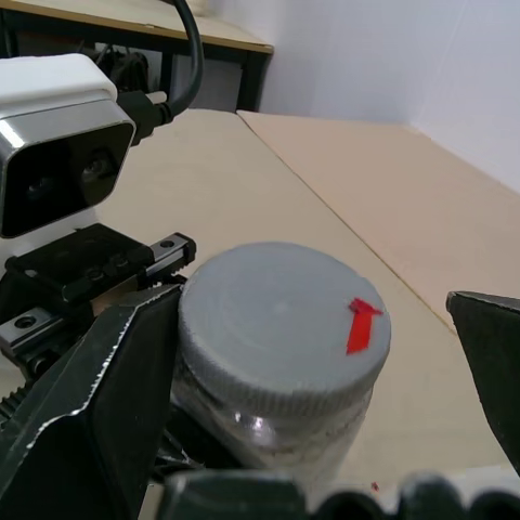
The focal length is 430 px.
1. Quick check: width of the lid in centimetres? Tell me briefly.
A gripper closing on the lid needs an opening of about 4.6 centimetres.
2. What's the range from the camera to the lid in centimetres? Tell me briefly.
The z-distance from the camera to the lid is 8.8 centimetres.
